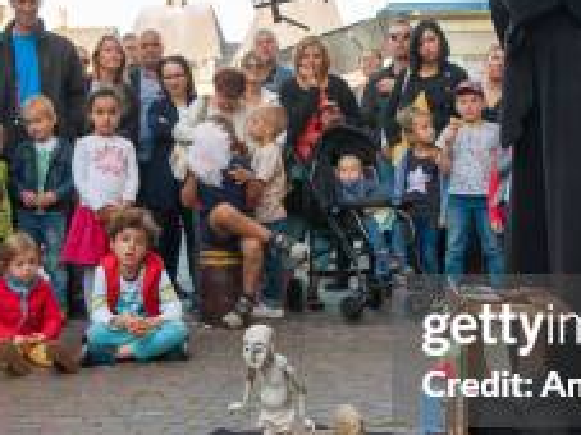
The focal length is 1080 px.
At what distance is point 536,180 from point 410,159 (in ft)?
17.4

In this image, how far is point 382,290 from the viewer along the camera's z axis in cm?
796

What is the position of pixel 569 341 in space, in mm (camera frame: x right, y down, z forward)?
(746, 331, 2937)

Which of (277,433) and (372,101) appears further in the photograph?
(372,101)

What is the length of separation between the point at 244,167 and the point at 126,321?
1733mm

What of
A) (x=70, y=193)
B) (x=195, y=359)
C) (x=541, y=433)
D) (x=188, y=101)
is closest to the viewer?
(x=541, y=433)

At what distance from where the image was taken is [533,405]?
9.75 feet

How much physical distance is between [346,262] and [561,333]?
510 cm

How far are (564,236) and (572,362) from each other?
338 mm

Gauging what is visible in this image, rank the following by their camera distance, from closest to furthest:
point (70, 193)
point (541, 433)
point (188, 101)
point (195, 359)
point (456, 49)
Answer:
point (541, 433) → point (195, 359) → point (70, 193) → point (188, 101) → point (456, 49)

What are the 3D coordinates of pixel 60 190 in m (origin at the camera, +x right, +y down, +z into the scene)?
(-1.58, -0.18, 7.32)

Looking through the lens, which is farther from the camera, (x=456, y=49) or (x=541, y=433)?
(x=456, y=49)

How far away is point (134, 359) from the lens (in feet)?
20.0

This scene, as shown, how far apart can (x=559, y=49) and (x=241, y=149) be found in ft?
15.6

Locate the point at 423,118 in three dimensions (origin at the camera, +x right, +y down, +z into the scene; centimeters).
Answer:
(103, -77, 840)

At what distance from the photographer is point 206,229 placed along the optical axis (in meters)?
7.39

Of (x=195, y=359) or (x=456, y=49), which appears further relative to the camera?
(x=456, y=49)

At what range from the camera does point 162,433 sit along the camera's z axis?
4.37 meters

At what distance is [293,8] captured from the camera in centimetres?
1552

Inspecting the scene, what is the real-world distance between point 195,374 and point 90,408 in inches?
35.8

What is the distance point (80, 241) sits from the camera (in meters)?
7.07

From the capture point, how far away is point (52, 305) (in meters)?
6.21

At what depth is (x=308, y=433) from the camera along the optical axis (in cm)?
363
